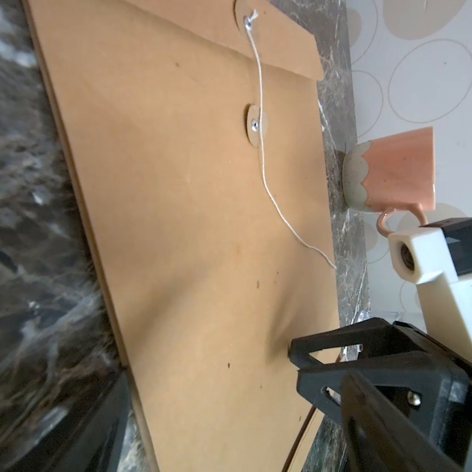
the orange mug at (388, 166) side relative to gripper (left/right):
right
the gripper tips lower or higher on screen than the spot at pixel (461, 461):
higher
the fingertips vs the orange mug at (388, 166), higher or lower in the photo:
lower
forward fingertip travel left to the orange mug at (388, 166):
10 in
